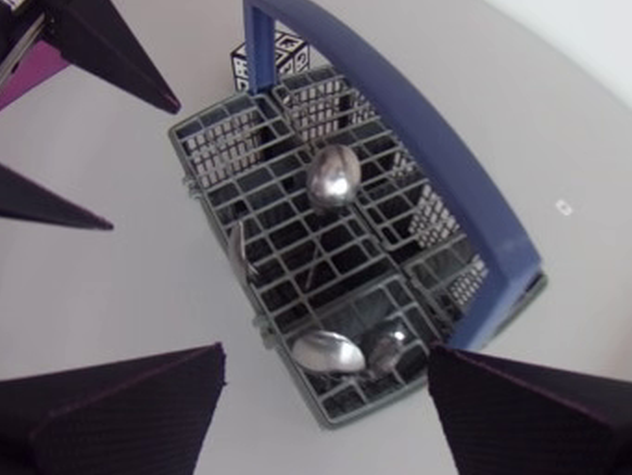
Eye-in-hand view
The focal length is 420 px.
### For the point at (536, 231) and the point at (4, 23), whose distance to the camera is larger?
The point at (536, 231)

### Camera-to-point at (514, 21) range in millimetres?
564 mm

### Depth reading at the point at (430, 247) in millimetres?
223 mm

### What depth would a depth sensor at the camera report for the point at (397, 225) in millimetres?
231 mm

### depth from camera for the point at (482, 336)
(in millimetres)
153 mm

### Quick one: depth of the point at (445, 195) in millimetres?
130 mm

### Judging from the image, how far is the point at (482, 336) from the point at (514, 21) in millimetres?
621 mm

